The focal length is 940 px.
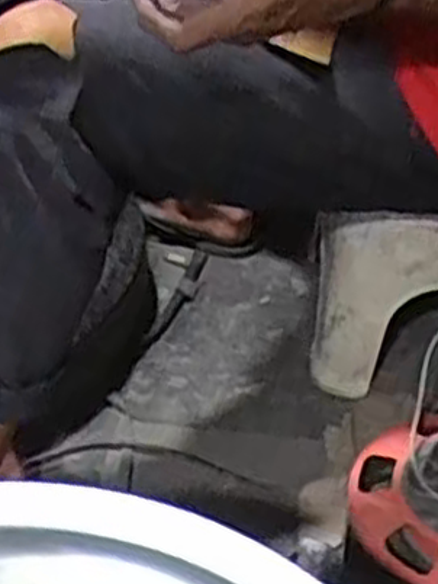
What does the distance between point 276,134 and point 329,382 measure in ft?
1.173

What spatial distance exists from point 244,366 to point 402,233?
0.237 m

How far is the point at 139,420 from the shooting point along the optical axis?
0.972 metres

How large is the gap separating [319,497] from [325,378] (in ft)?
0.518

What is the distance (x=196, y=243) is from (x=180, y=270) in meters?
0.039

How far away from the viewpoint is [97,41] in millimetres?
639

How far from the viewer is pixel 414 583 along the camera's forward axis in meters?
0.746

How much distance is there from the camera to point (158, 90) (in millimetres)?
671

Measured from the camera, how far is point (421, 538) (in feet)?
2.526

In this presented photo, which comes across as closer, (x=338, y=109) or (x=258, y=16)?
(x=258, y=16)

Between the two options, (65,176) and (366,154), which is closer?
(65,176)

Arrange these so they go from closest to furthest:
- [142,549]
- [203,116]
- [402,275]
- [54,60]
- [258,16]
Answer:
1. [142,549]
2. [258,16]
3. [54,60]
4. [203,116]
5. [402,275]

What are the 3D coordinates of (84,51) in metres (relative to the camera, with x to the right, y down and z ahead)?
(-0.090, -0.160, 0.640)

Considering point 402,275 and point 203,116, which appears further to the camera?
point 402,275

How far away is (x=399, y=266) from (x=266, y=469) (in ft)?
0.772

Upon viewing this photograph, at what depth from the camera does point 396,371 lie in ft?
3.445

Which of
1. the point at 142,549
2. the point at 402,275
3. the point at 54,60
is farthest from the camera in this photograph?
the point at 402,275

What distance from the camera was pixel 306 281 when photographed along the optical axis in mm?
1127

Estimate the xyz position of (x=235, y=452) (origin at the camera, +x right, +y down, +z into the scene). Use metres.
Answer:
(0.017, 0.162, 0.942)

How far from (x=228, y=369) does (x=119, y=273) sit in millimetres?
160

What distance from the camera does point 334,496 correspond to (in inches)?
33.81

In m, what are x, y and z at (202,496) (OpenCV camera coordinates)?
(-0.016, 0.203, 0.923)

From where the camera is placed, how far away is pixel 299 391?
0.991 meters
